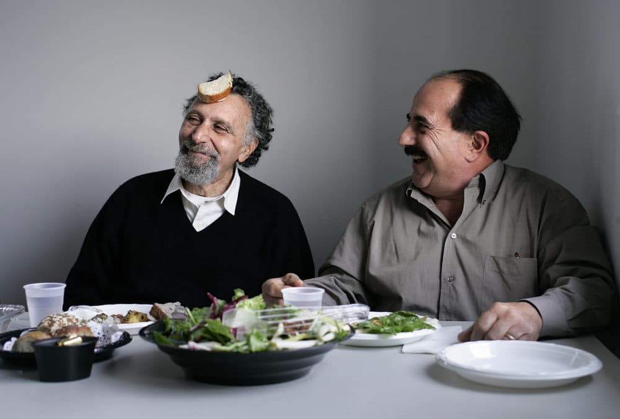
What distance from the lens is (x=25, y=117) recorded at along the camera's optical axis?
124 inches

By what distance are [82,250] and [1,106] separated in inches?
38.7

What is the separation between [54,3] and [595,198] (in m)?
2.51

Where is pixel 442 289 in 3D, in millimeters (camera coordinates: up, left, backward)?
(-250, -415, -2082)

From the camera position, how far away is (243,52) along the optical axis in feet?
10.1

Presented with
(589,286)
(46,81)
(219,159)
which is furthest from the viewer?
(46,81)

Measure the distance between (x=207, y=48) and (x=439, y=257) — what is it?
1.60 m

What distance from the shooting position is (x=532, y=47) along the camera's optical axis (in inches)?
110

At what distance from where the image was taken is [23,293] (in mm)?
3178

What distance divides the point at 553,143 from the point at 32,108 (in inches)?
92.1

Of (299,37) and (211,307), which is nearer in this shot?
(211,307)

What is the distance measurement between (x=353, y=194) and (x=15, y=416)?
212cm

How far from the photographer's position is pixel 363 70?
2.96m

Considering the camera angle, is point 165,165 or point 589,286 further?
point 165,165

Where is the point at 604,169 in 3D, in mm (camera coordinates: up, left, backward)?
(115, -838, -1896)

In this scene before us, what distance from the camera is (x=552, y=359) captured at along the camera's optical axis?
128 cm

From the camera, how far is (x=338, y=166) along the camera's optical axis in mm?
3021

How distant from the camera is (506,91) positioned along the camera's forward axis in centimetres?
283

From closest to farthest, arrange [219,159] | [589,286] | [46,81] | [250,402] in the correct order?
1. [250,402]
2. [589,286]
3. [219,159]
4. [46,81]

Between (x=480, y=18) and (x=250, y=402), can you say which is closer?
(x=250, y=402)

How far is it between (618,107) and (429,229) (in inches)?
26.7

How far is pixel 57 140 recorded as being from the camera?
10.3ft

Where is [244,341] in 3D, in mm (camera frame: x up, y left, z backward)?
(-223, 110, -1122)
